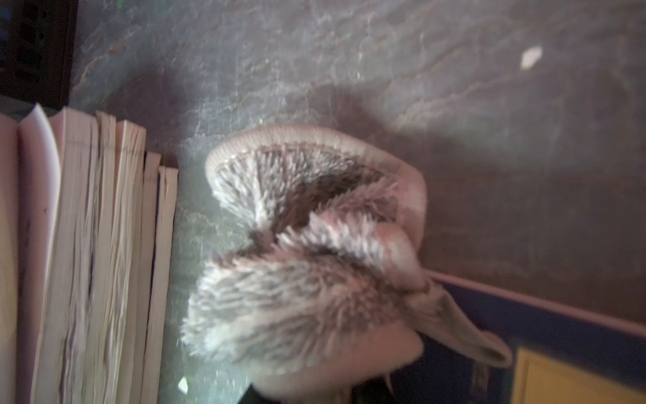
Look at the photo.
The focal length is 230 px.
**Question:** Is pixel [235, 107] farther from the camera than pixel [430, 60], or is it the other way around?
**Answer:** Pixel [235, 107].

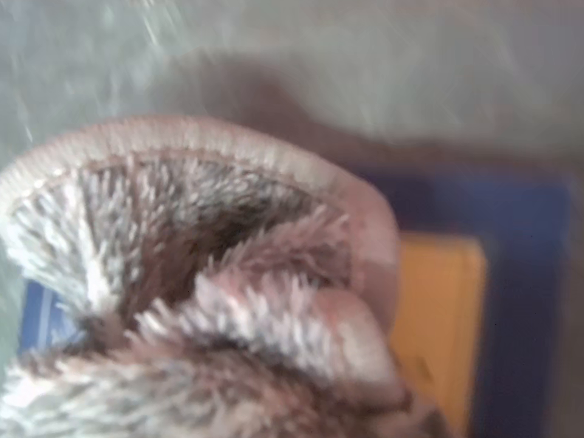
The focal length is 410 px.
**Question:** Is pixel [467, 53] farther from the camera than pixel [90, 143], or is it the other way around?
**Answer:** Pixel [467, 53].

